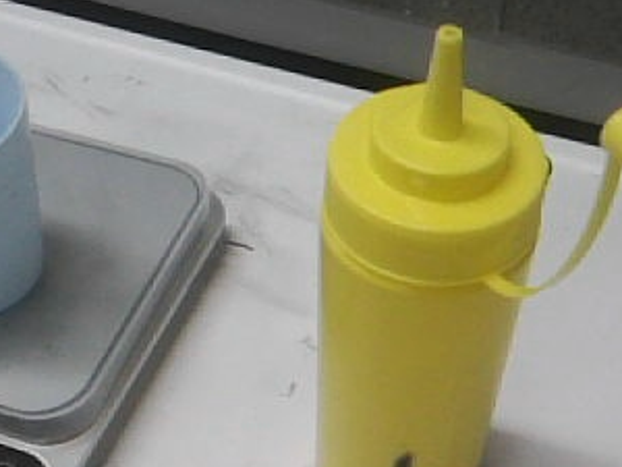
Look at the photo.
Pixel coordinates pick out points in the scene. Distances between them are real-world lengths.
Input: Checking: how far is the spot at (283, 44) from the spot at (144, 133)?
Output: 9.7 cm
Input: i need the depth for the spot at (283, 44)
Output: 57.2 cm
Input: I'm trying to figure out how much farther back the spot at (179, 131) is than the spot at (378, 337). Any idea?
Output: 25.6 cm
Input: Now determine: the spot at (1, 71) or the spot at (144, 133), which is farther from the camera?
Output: the spot at (144, 133)
